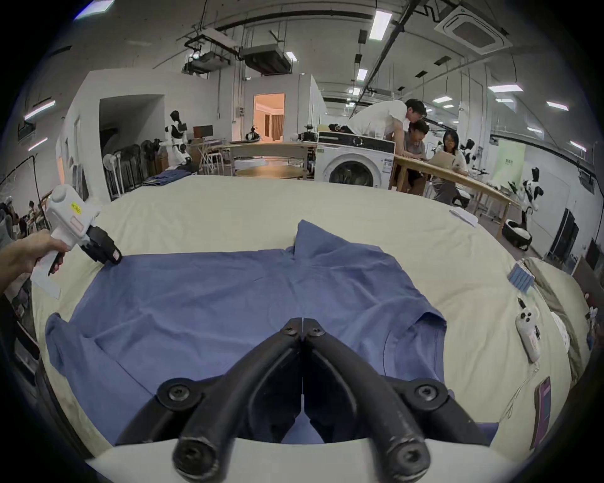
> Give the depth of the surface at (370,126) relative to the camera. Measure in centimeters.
Around 139.9 cm.
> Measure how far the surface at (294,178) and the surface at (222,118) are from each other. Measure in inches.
Somewhere around 206.3 in.
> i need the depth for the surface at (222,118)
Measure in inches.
That's 180.0 in.
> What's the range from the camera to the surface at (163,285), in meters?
0.233 m.
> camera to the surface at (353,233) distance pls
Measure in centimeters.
Around 41.6 cm.
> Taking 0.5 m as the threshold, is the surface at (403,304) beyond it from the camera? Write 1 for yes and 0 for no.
0
